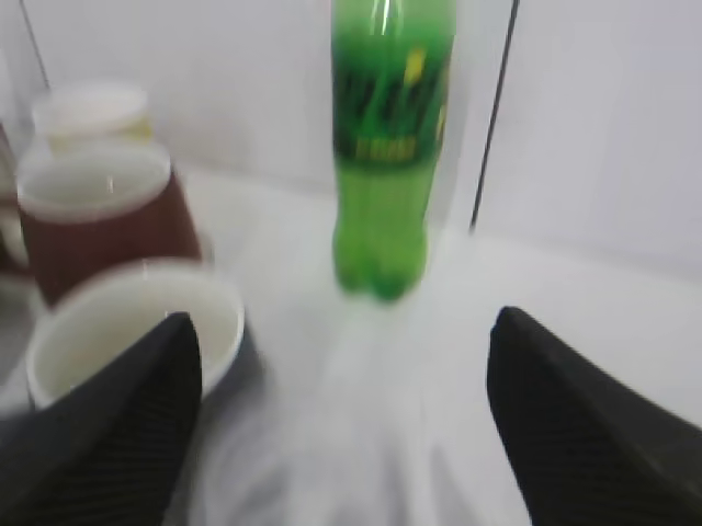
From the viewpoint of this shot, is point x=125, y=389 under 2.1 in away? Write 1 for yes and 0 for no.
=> 0
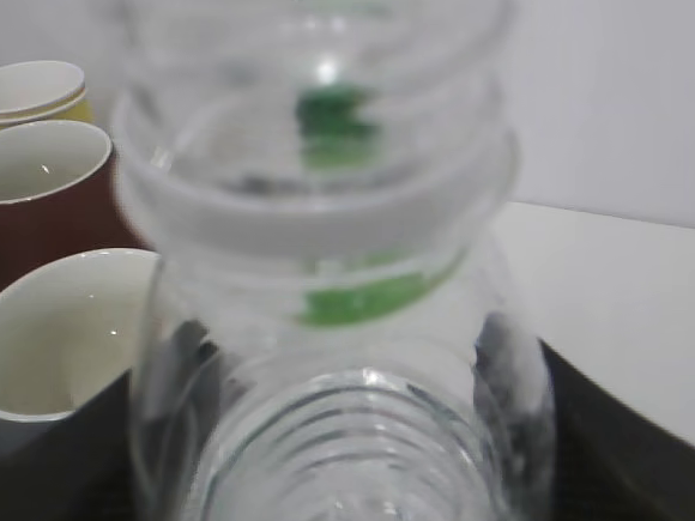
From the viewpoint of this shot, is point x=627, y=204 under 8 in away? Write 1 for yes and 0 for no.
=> 0
